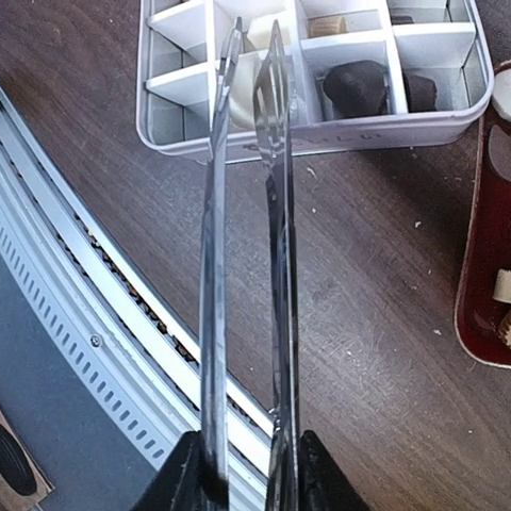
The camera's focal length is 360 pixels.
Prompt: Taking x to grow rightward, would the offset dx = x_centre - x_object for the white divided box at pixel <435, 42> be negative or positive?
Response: negative

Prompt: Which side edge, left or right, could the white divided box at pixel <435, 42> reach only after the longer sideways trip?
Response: left

